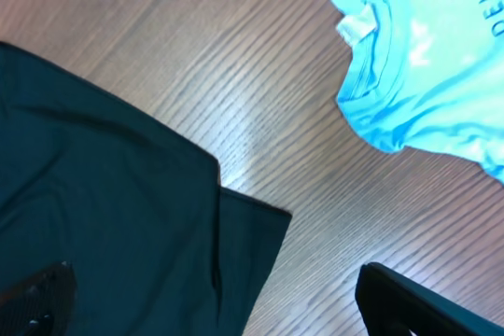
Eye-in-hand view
Am I, at my fingertips, closer than 52 centimeters to the white tag?
1. Yes
2. No
1
From the fingertips, how far forward (along the gripper axis) is the black fabric at (86,189)?
1. 26 centimeters
2. 11 centimeters
3. 17 centimeters
4. 7 centimeters
1
How far left/right must the TCP travel to sit in line with the black fabric at (86,189)?
1. right: 16 centimeters
2. left: 16 centimeters
2
